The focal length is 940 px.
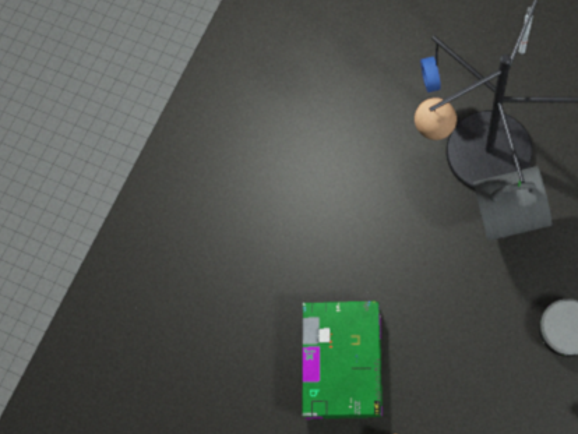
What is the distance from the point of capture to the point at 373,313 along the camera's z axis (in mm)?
1417

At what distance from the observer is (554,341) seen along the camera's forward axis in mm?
1385

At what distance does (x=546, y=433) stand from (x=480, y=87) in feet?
1.894

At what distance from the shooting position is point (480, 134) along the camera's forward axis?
1521mm

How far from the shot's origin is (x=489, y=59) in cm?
157.3

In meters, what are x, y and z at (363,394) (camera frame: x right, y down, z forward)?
(0.110, 0.262, 1.383)

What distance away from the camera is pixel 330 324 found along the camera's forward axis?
142.1 centimetres

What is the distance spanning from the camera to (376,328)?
1.409 meters

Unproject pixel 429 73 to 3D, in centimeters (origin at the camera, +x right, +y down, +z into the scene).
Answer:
(21.0, -21.7, 140.2)

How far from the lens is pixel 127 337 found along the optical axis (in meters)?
1.516

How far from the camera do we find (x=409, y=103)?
1569 mm

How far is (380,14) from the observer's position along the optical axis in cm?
162.6

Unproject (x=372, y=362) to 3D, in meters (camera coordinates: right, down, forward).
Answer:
(0.123, 0.216, 1.395)

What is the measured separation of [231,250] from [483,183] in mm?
427
